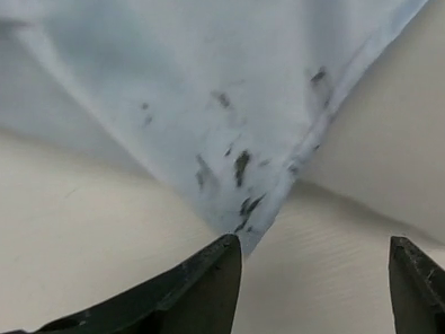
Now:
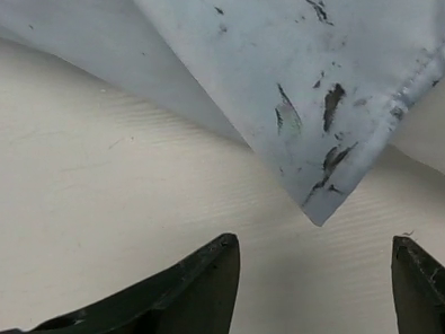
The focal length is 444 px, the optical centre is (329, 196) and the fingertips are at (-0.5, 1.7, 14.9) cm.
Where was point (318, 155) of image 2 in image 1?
[235, 205]
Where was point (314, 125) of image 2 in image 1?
[230, 183]
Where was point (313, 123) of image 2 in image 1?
[228, 181]
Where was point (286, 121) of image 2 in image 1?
[207, 182]
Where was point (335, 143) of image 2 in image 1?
[248, 195]
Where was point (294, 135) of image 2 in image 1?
[214, 192]
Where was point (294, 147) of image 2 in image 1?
[215, 201]
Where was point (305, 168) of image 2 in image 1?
[226, 216]
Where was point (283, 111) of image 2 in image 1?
[203, 174]
